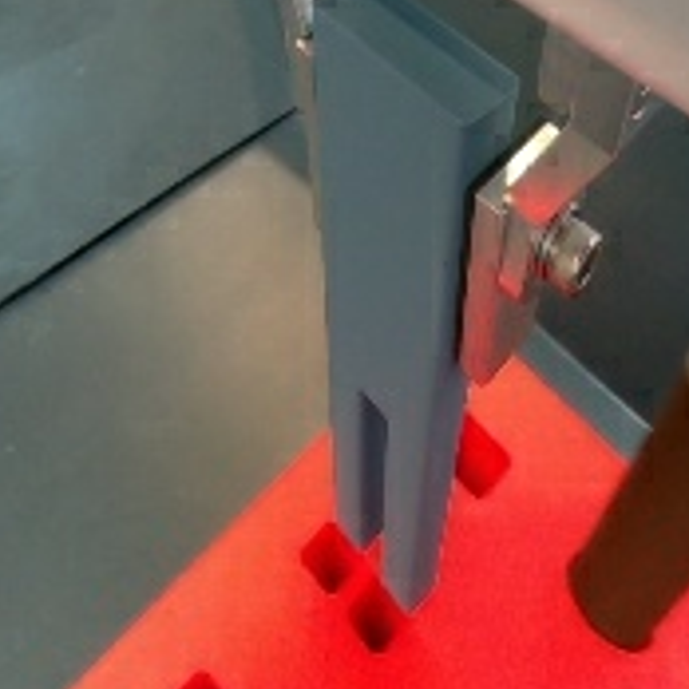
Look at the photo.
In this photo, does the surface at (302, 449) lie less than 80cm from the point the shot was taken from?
Yes.
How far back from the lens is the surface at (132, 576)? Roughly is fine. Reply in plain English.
The z-distance from the camera to the surface at (132, 576) is 29cm.
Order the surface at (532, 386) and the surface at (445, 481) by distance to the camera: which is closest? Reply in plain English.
Comparing how far the surface at (532, 386) and the surface at (445, 481) are from the camera, the nearer is the surface at (445, 481).
